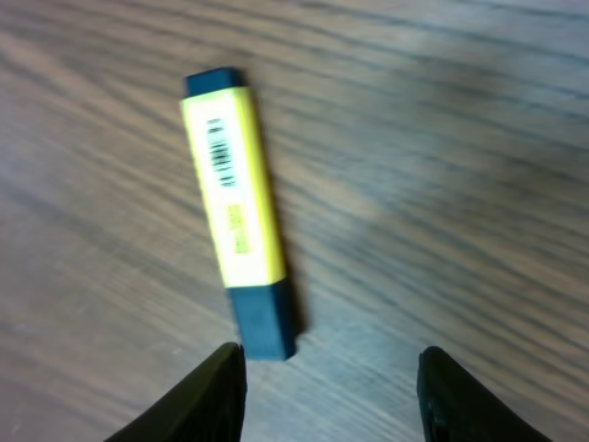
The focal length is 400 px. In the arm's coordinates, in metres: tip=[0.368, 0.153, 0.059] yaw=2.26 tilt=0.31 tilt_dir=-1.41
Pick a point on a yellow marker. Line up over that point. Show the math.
Yellow marker: at (222, 127)
Spot straight below the gripper: (380, 265)
Error right in the image ≈ -0.057 m
Error up in the image ≈ 0.052 m
Image right, in the arm's axes = (cos(yaw), sin(yaw)) = (cos(2.26), sin(2.26)) = (-0.636, 0.772)
Image up, in the arm's axes = (-sin(yaw), cos(yaw)) = (-0.772, -0.636)
Move = error right × image right + error up × image up = -0.057 × (-0.636, 0.772) + 0.052 × (-0.772, -0.636) = (-0.004, -0.077) m
Goal = tip + move = (0.368, 0.153) + (-0.004, -0.077) = (0.364, 0.076) m
Distance to move = √((-0.004)² + (-0.077)²) = 0.077 m
Already lined up (within 0.02 m)? 0.077 ≥ 0.02, so no
